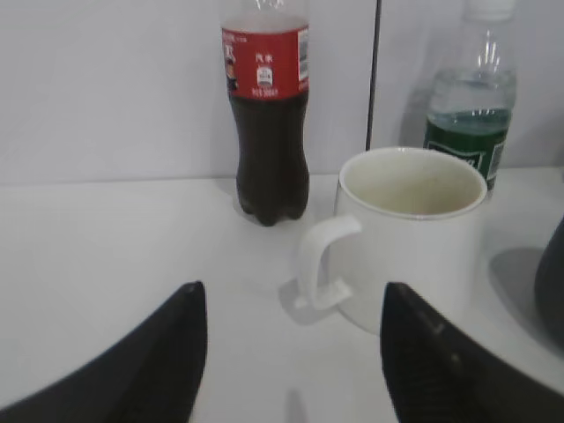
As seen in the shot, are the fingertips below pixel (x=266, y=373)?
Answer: No.
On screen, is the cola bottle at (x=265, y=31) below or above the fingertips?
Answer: In the camera image, the cola bottle at (x=265, y=31) is above the fingertips.
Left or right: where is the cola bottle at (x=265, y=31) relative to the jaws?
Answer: My answer: left.
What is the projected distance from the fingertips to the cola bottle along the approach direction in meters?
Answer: 0.20 m or so.
